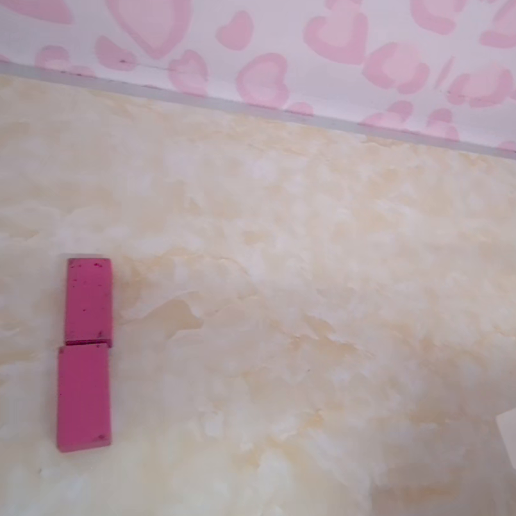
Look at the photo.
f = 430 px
Actual length of the pink block near (86, 357), please.
6.2 cm.

Estimate the distance between the camera and the magenta rectangular block near (90, 272).
30.2 cm.

At what distance from the camera does the pink block near (86, 357) appear?
27.6 cm.

